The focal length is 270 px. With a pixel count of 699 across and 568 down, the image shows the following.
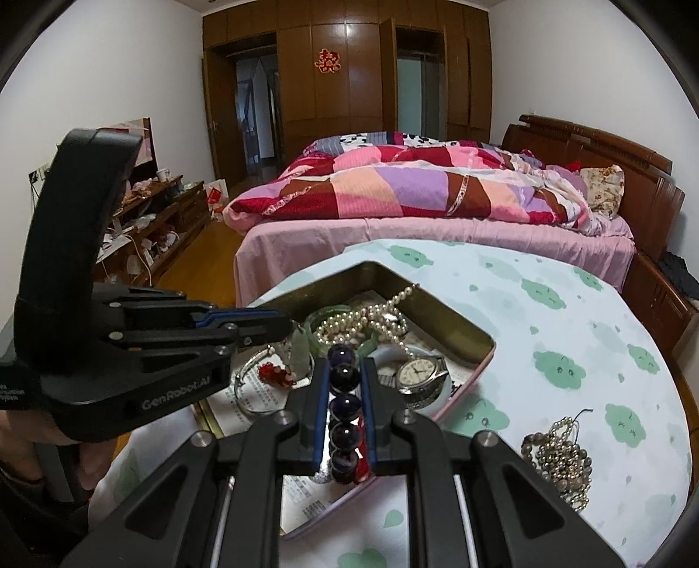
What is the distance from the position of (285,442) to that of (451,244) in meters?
0.377

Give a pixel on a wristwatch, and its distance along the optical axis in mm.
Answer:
(422,372), 185 mm

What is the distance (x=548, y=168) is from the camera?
1.124 metres

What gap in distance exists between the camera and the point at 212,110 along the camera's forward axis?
2.317 meters

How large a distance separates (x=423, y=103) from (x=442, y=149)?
2.888 metres

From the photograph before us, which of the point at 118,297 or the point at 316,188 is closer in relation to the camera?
the point at 118,297

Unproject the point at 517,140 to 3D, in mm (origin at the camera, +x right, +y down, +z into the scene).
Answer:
(1706, -1531, 1829)

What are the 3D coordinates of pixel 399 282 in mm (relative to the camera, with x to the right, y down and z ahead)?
(54, -15, 242)

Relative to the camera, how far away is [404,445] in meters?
0.070

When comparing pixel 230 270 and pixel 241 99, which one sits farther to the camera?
pixel 241 99

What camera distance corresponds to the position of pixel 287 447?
7.0 centimetres

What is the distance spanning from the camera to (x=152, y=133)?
4.956ft

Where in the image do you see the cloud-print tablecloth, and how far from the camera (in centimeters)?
(568,306), 24.9 centimeters

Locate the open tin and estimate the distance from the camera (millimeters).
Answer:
[437, 313], 217 millimeters

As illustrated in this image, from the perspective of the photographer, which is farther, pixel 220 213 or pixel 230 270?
pixel 220 213

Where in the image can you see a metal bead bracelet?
[557,455]

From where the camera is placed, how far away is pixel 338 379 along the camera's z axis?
0.378 feet

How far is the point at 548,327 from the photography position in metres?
0.231

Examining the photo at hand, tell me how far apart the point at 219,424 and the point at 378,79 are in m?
3.415

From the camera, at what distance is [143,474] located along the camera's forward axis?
12.4 cm

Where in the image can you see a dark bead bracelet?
(343, 404)

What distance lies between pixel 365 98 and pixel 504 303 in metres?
3.184
